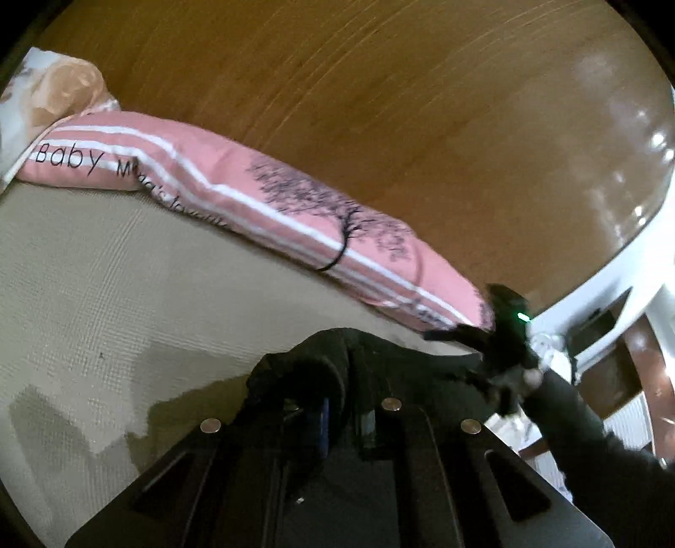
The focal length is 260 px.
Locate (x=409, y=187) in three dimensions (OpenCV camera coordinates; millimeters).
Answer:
(133, -184, 454)

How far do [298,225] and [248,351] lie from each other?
138 mm

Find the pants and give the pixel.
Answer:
(308, 363)

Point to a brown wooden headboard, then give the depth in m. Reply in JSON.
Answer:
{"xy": [380, 84], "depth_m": 0.303}

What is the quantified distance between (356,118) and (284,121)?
0.371 feet

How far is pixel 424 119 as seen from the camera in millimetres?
349

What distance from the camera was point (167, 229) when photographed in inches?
8.34

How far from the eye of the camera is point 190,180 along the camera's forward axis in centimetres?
20.5

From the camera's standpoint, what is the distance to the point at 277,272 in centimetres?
29.5

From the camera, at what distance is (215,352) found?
0.627 feet

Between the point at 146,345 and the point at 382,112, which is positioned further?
the point at 382,112

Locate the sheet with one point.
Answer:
(106,274)

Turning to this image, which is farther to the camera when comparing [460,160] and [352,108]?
[460,160]

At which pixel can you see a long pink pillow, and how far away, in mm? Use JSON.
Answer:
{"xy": [236, 190], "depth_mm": 230}

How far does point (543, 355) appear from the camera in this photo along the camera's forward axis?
1.079 meters

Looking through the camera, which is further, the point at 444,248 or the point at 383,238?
the point at 444,248

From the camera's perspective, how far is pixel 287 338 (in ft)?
0.833

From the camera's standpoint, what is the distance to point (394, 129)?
364 mm

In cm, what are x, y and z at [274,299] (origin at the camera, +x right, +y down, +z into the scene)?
(-6.8, 1.4, 26.9)

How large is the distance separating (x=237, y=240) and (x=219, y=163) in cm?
8.9

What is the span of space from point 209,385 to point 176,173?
193mm

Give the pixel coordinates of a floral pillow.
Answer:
[55, 93]
